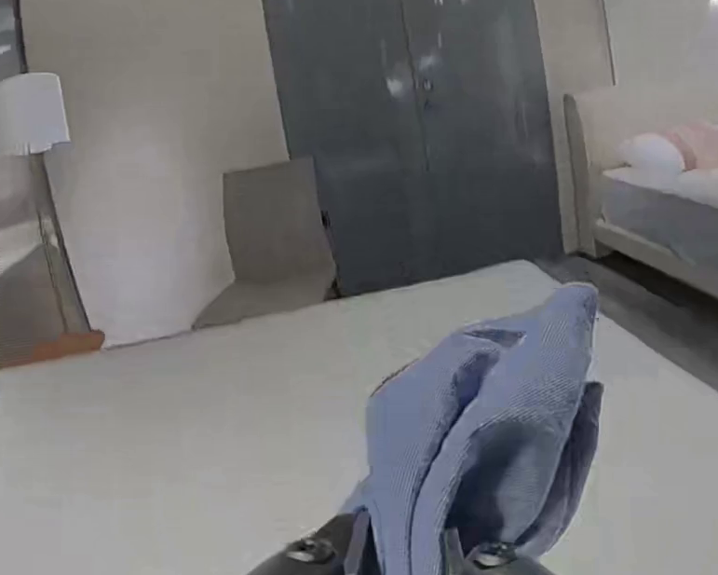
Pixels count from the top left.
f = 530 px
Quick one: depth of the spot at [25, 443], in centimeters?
86.6cm.
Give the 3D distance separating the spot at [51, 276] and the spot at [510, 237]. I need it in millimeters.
2496mm.
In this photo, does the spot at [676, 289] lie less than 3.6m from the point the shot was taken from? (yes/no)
Yes.
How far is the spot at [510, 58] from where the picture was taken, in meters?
2.626m.
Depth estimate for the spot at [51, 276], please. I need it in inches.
96.2in.
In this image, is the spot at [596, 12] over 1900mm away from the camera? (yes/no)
Yes.
